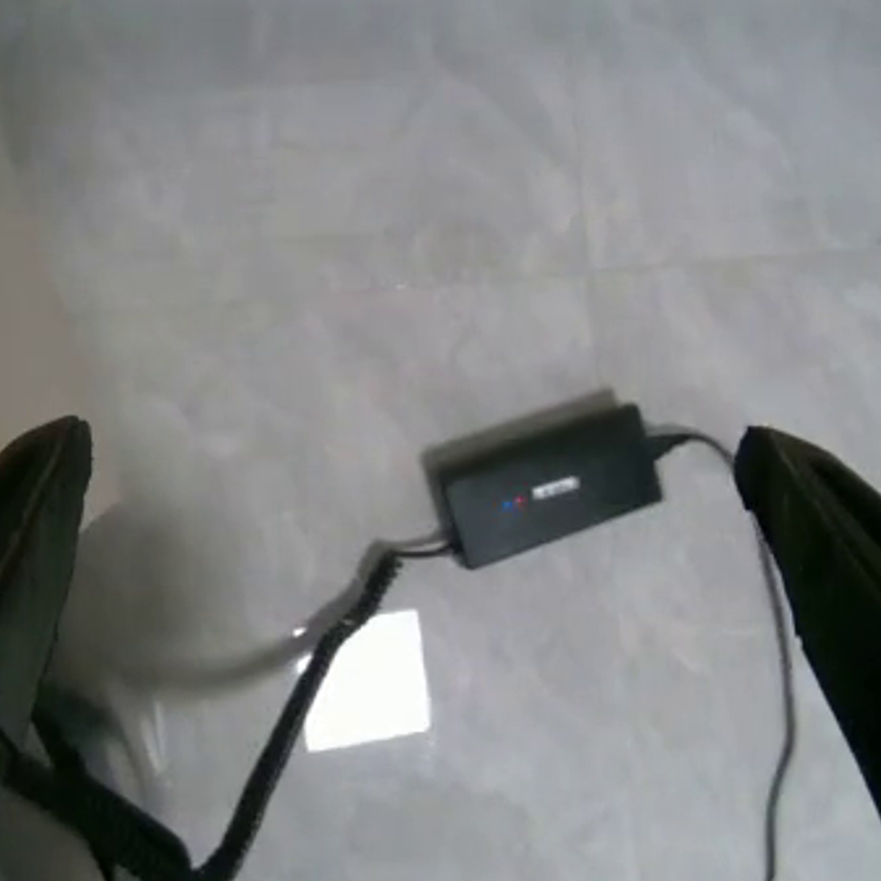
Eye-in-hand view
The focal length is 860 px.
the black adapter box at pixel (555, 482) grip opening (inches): 3.9
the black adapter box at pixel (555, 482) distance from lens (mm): 783
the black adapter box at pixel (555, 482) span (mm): 200
